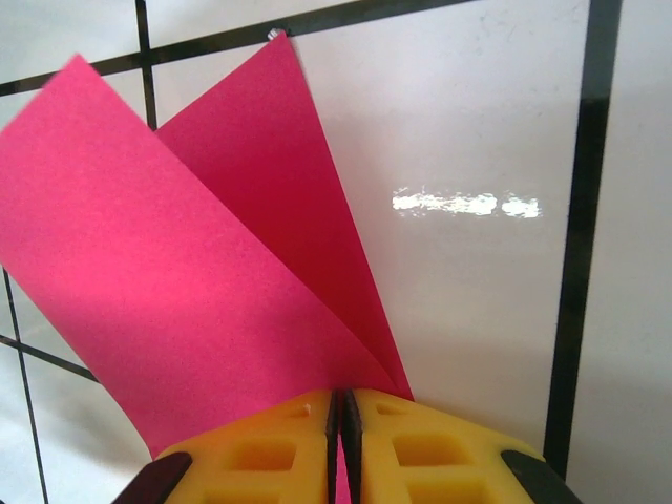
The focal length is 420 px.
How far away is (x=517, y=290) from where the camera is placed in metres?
0.071

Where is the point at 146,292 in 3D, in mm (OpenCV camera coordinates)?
(-51, 10, 112)

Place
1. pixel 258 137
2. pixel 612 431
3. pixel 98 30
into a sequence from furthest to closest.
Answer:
pixel 98 30, pixel 258 137, pixel 612 431

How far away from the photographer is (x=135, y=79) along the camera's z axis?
0.108m

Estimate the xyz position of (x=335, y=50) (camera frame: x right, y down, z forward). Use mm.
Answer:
(0, -39, 79)

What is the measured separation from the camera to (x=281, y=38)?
0.084m

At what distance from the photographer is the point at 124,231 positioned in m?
0.110

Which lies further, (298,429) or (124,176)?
(124,176)

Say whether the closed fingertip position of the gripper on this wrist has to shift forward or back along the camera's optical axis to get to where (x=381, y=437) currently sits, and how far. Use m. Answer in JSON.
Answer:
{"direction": "back", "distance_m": 0.026}

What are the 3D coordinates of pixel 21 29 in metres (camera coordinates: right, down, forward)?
(-0.099, -0.072, 0.130)

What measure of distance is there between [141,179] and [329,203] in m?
0.051

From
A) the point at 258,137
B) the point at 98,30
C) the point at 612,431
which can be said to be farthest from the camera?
the point at 98,30

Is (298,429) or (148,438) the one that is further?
(148,438)

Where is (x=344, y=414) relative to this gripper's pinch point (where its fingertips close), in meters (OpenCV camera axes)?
(0.000, -0.001, -0.005)

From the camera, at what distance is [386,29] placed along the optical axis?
0.074 metres

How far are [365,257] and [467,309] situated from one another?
22 millimetres

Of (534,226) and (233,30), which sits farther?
(233,30)

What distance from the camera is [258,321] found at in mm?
97

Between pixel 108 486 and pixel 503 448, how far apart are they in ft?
0.521

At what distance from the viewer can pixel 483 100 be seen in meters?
0.068

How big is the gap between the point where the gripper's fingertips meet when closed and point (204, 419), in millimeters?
45

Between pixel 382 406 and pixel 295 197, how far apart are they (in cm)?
4.5

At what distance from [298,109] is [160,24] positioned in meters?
0.047

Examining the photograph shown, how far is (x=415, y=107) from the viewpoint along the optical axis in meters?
0.074

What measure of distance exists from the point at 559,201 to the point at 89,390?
163 mm

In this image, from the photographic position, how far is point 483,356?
7.6cm

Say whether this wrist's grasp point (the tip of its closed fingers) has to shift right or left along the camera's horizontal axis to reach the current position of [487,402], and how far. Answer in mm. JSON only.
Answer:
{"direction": "right", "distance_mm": 26}
